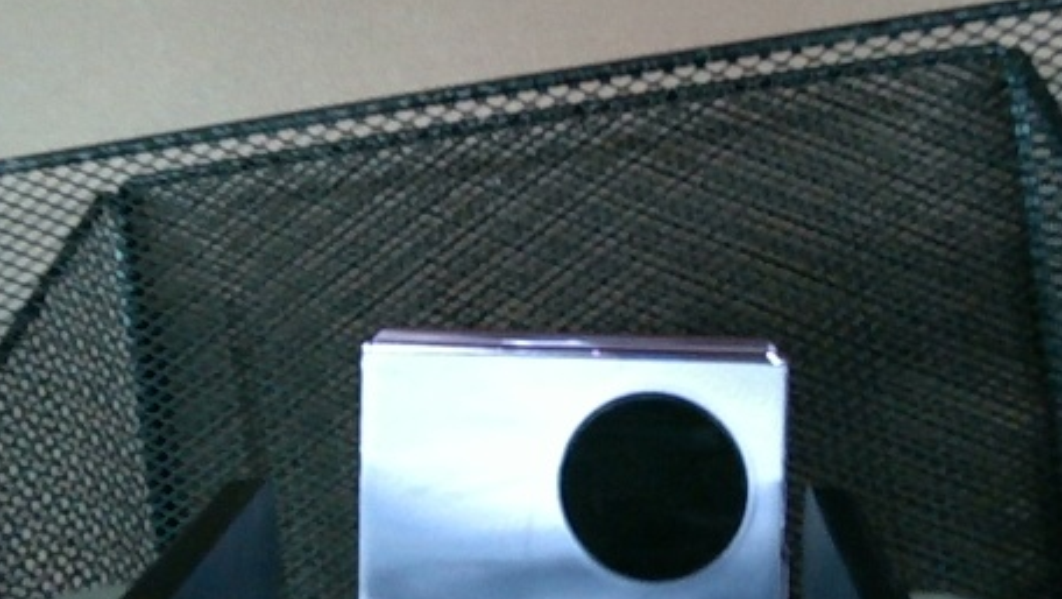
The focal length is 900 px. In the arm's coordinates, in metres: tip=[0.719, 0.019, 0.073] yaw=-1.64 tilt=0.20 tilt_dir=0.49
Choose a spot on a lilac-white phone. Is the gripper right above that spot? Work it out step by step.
Lilac-white phone: pixel (567, 553)
Spot straight below the gripper: (547, 509)
Gap right in the image ≈ 0.005 m
Gap up in the image ≈ -0.004 m
Image right, in the arm's axes = (cos(yaw), sin(yaw)) = (cos(-1.64), sin(-1.64)) = (-0.069, -0.998)
Image up, in the arm's axes = (-sin(yaw), cos(yaw)) = (0.998, -0.069)
Move = gap right × image right + gap up × image up = 0.005 × (-0.069, -0.998) + (-0.004) × (0.998, -0.069) = (-0.004, -0.005) m
New position = tip + move = (0.719, 0.019) + (-0.004, -0.005) = (0.715, 0.014) m
Length of the move = √((-0.004)² + (-0.005)²) = 0.006 m
Lined up (within 0.02 m)? 0.006 < 0.02, so yes
